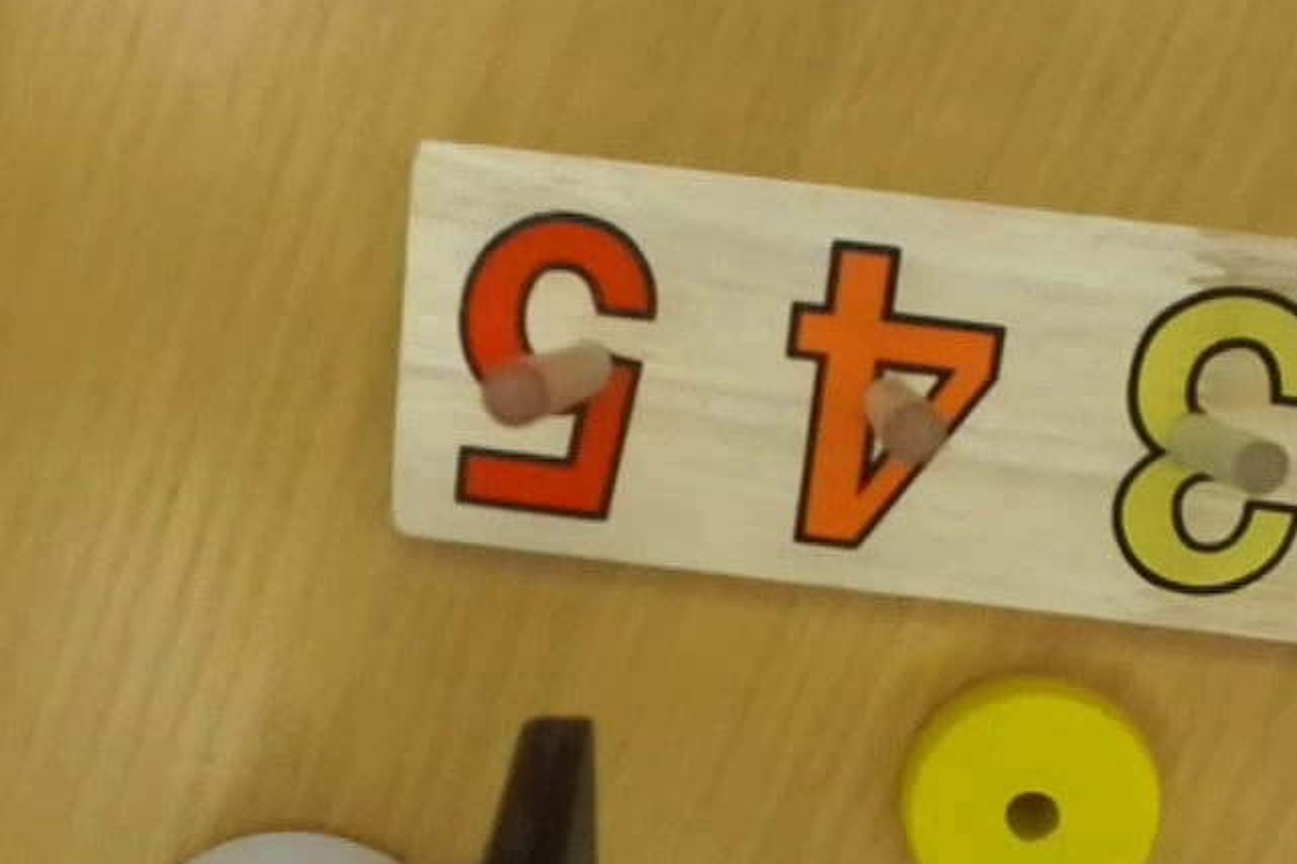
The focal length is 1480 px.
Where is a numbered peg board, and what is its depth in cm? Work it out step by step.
Pixel: (1077, 328)
Edges: (1177, 628), (1221, 234)
Size in the image = √((1221 - 1177)² + (628 - 234)²) = 396 px
Real size ≈ 5.3 cm
Depth = focal length · real size / size in the image = 1480 · 5.3 / 396 = 19.8 cm
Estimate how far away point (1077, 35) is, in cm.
20.1
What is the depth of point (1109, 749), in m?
0.21
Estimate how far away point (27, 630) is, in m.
0.23
